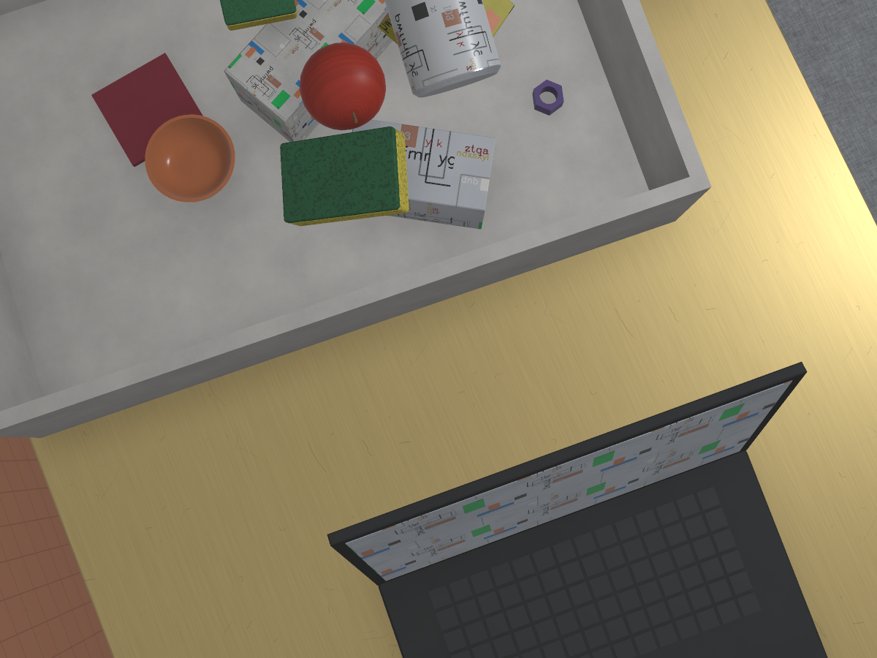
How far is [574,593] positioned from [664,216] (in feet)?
1.09

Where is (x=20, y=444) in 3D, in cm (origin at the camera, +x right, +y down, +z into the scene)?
(-42.9, 11.9, 101.2)

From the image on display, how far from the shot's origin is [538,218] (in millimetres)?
893

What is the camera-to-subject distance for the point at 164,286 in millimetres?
886

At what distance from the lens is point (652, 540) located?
850 mm

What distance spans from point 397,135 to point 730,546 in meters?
0.45

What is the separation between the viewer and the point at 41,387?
2.872 ft

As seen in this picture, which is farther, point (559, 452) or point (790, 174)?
point (790, 174)

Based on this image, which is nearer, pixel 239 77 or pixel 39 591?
pixel 239 77

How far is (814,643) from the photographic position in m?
0.84

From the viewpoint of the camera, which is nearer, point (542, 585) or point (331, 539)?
point (331, 539)

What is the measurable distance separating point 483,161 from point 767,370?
31.7 cm

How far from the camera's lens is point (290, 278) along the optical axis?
0.89 m

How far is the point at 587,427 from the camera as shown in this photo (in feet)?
2.87

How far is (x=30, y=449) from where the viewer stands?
103.1 cm

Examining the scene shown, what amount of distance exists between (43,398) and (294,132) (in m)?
0.31

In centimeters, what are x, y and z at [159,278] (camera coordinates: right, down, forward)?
(-25.1, -4.5, 88.7)
